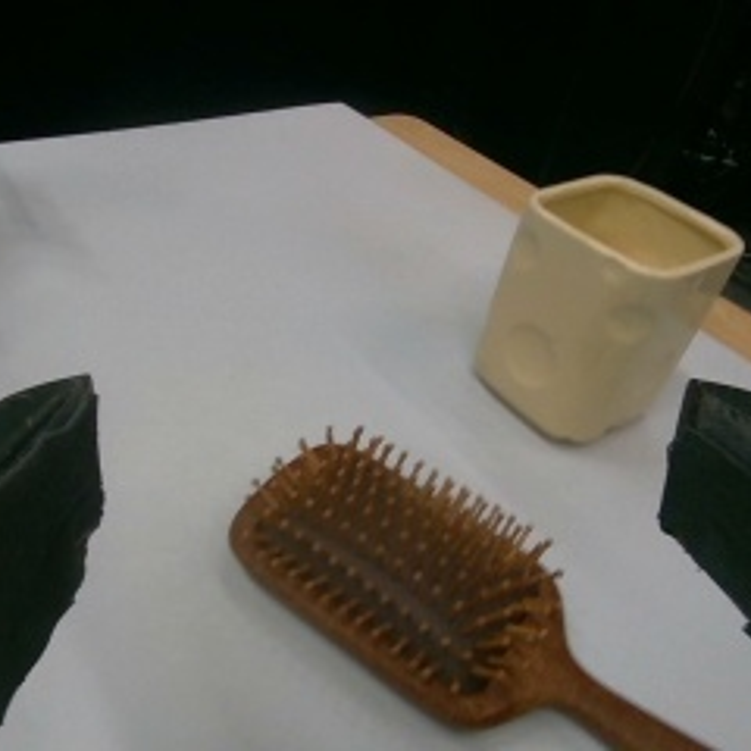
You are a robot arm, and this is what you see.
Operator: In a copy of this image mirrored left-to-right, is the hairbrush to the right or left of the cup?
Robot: Right
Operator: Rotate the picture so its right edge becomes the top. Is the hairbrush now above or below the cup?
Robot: Below
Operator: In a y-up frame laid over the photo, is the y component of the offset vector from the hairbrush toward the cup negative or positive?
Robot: Positive
